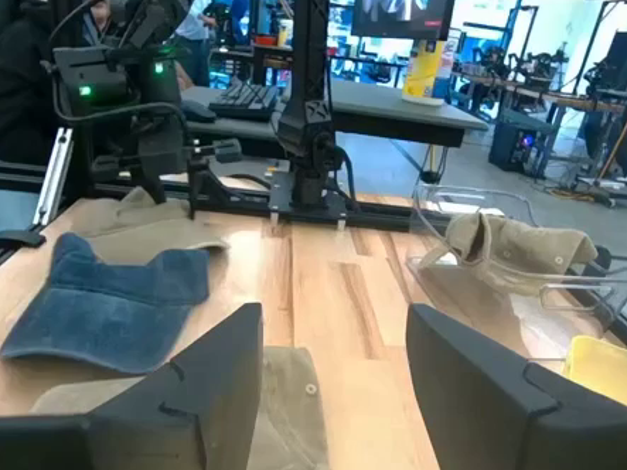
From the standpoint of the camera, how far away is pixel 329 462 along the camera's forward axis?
1.089ft

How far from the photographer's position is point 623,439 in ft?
0.152

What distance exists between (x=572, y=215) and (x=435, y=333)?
4.190m

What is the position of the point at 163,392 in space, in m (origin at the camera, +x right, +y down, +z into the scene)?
(-0.021, 0.022, 0.063)

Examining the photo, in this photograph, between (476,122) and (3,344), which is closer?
(3,344)

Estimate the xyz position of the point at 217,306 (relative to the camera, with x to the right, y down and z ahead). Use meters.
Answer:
(-0.104, 0.077, 0.492)

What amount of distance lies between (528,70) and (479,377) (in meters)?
5.174

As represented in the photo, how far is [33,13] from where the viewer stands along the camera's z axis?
1.102 m

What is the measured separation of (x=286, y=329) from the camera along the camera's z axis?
0.473 meters

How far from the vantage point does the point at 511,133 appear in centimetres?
456.7

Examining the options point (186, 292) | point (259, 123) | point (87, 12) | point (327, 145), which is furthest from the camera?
point (259, 123)

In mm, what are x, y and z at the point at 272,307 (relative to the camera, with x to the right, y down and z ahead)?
(-46, 81, 505)

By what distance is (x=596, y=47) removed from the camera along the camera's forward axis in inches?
180.40

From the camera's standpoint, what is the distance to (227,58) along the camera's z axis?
10.735 ft

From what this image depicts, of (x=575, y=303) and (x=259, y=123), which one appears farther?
(x=259, y=123)

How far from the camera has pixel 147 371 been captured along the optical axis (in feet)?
1.226

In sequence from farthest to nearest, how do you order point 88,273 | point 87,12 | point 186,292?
point 87,12, point 186,292, point 88,273

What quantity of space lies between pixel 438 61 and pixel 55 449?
117.6cm

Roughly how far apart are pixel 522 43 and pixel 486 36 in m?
0.370

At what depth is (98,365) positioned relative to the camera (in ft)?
1.176

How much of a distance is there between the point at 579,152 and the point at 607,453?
207.89 inches

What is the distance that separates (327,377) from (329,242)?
0.960 feet

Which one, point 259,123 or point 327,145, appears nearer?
point 327,145
